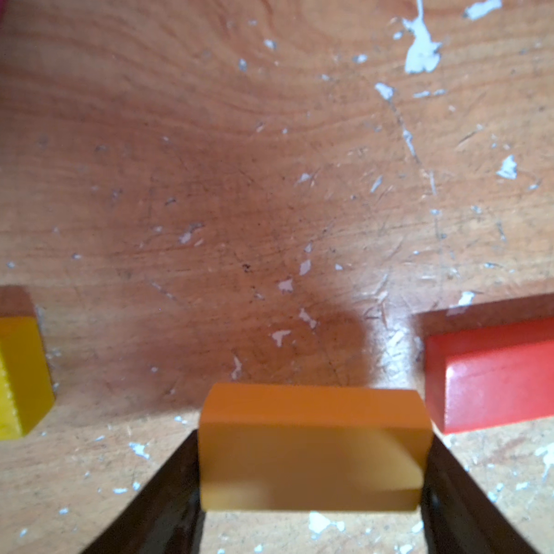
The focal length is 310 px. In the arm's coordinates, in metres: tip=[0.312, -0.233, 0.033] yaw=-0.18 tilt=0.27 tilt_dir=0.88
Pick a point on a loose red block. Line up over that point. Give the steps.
Loose red block: at (518, 371)
Going straight down, the gripper lands at: (311, 443)
Error right in the picture ~ 0.068 m
Error up in the picture ~ 0.017 m
Picture right, in the arm's axes = (cos(yaw), sin(yaw)) = (cos(-0.18), sin(-0.18)) = (0.984, -0.179)
Picture up, in the arm's axes = (-sin(yaw), cos(yaw)) = (0.179, 0.984)
Move = error right * picture right + error up * picture up = 0.068 * (0.984, -0.179) + 0.017 * (0.179, 0.984) = (0.070, 0.005) m
New position = tip + move = (0.312, -0.233) + (0.070, 0.005) = (0.382, -0.228) m
Length of the move = sqrt(0.070**2 + 0.005**2) = 0.070 m
Already lined up (within 0.02 m)? 0.070 >= 0.02, so no
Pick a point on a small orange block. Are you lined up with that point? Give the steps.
Small orange block: at (311, 445)
Going straight down, the gripper lands at: (311, 443)
Error right in the picture ~ -0.002 m
Error up in the picture ~ 0.012 m
Picture right, in the arm's axes = (cos(yaw), sin(yaw)) = (cos(-0.18), sin(-0.18)) = (0.984, -0.179)
Picture up, in the arm's axes = (-sin(yaw), cos(yaw)) = (0.179, 0.984)
Move = error right * picture right + error up * picture up = -0.002 * (0.984, -0.179) + 0.012 * (0.179, 0.984) = (0.000, 0.012) m
New position = tip + move = (0.312, -0.233) + (0.000, 0.012) = (0.312, -0.221) m
Length of the move = sqrt(0.000**2 + 0.012**2) = 0.012 m
Lined up (within 0.02 m)? 0.012 < 0.02, so yes
